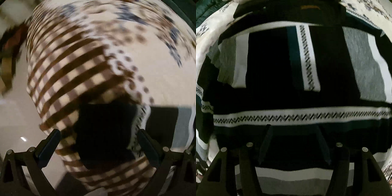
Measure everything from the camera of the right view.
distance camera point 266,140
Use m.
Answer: 0.087 meters
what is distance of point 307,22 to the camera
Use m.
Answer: 0.116 meters
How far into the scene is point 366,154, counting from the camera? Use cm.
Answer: 4.6 centimeters
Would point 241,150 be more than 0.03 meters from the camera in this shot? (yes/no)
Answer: yes
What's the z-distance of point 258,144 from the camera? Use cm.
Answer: 7.3 centimeters
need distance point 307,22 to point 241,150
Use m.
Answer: 0.195 meters
